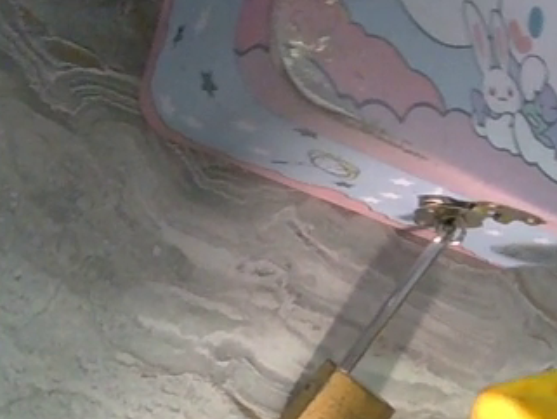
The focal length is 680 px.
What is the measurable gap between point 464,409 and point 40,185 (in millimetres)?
175

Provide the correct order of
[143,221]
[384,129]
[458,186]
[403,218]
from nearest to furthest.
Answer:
[384,129] → [458,186] → [143,221] → [403,218]

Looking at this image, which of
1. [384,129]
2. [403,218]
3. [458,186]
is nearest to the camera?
[384,129]

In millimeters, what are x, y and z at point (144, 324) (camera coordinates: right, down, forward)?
(-37, 32, 190)

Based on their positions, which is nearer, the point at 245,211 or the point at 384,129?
the point at 384,129

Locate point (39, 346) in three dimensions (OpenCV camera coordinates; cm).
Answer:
(-6.1, 3.5, 17.4)

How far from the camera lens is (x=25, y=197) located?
17.4 centimetres

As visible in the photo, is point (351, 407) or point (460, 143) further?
point (351, 407)

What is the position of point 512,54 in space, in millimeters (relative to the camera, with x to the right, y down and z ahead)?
(57, -38, 165)

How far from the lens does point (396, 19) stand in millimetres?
145

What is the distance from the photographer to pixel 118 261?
18.7cm

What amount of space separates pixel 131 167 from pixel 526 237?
0.386 ft

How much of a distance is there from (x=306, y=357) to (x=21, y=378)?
0.087 metres

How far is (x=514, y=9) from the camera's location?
166mm

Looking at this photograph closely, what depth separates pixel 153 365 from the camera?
0.191 meters

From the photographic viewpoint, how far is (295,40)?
0.133 meters

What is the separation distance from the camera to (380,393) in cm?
23.4

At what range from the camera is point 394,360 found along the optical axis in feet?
0.782

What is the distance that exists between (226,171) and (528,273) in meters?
0.145

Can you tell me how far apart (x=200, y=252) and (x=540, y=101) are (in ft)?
0.333

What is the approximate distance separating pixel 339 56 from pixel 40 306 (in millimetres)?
99

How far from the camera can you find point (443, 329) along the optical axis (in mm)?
251

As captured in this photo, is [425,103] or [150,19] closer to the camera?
[425,103]
